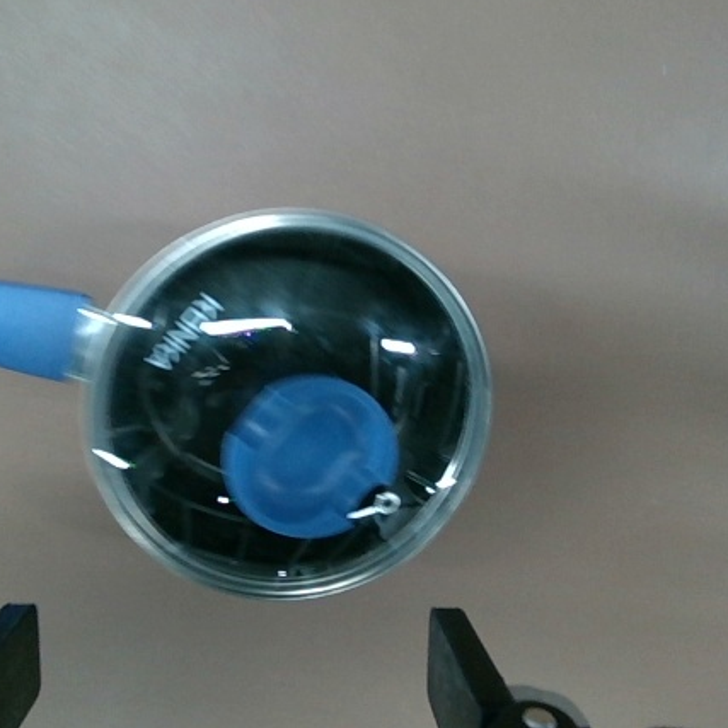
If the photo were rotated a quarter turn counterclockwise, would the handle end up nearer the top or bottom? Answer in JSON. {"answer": "bottom"}
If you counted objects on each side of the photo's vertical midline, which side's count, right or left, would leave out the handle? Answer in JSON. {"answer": "right"}
